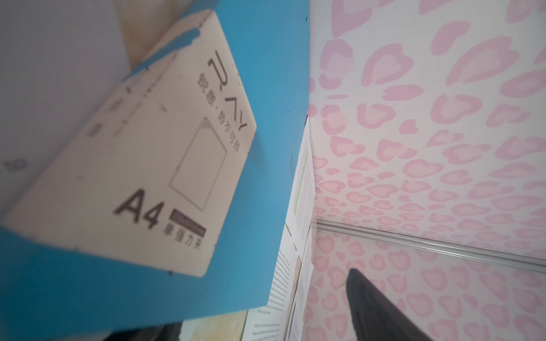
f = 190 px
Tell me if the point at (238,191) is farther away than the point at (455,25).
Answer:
no
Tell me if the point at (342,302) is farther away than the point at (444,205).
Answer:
yes
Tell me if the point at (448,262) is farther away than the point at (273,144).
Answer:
yes
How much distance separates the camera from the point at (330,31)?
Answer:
about 25.9 centimetres
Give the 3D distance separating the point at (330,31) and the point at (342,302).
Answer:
about 77.6 centimetres
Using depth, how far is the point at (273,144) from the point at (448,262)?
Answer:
about 86.4 centimetres
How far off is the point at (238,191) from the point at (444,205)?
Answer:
about 64.4 centimetres
